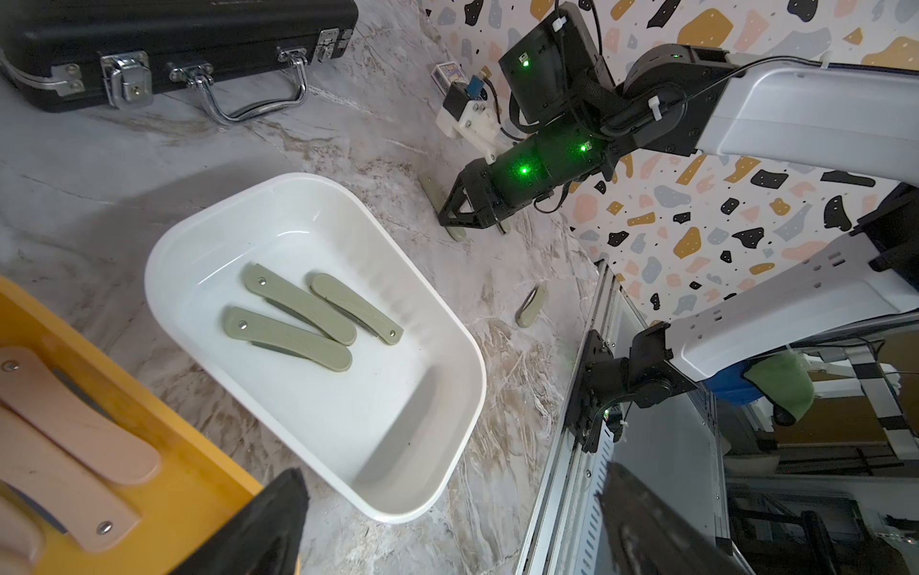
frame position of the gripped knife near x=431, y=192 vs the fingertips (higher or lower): Higher.
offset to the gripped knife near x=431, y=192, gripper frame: 3.1 cm to the left; 1.1 cm up; 38.6 cm forward.
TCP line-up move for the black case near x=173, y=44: 20.3 cm to the left; 13.7 cm up.
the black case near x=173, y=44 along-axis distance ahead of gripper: 22.5 cm.
